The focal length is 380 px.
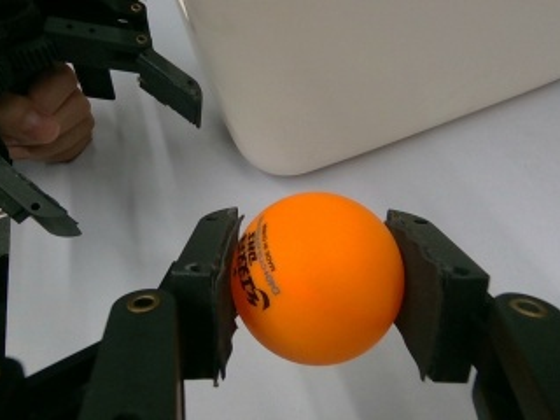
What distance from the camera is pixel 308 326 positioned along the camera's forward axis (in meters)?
0.064

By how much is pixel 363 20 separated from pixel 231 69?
2.27 inches

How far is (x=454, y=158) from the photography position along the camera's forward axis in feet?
0.740

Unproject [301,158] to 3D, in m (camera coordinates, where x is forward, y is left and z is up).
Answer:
(0.210, -0.012, 0.028)

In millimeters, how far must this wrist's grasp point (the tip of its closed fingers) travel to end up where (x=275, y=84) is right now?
85

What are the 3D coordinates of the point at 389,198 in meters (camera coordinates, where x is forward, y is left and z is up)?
(0.215, -0.061, 0.006)

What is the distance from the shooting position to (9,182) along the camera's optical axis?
0.147 metres

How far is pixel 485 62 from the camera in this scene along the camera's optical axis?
198 mm

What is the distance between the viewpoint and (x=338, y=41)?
156 millimetres

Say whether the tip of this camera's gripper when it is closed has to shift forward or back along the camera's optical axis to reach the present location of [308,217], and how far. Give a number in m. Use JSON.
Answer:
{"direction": "back", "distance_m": 0.044}

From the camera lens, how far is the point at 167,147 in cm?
25.7

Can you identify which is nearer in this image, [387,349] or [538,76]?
[387,349]

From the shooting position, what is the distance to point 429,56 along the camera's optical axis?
0.593 feet

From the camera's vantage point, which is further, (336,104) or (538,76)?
(538,76)

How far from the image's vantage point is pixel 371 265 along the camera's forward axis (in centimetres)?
6.7

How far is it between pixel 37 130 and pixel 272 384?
0.174m

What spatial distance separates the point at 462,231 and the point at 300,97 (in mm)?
109

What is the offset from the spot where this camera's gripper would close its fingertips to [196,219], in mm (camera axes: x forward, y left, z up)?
(109, 56, 1)

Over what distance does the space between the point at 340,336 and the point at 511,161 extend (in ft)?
0.669

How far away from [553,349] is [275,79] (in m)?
0.142

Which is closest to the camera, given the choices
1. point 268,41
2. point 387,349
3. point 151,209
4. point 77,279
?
point 268,41

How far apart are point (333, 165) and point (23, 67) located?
17.2cm

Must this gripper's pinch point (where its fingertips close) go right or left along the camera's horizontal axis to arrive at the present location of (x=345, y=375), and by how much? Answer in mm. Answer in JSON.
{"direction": "right", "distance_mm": 22}

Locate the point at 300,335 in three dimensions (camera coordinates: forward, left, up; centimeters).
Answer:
(6.5, -0.3, -2.1)

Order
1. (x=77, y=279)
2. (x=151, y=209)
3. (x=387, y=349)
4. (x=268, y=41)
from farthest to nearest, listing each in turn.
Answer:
(x=151, y=209)
(x=77, y=279)
(x=387, y=349)
(x=268, y=41)

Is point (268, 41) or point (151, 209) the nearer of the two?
point (268, 41)

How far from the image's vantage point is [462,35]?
0.177 m
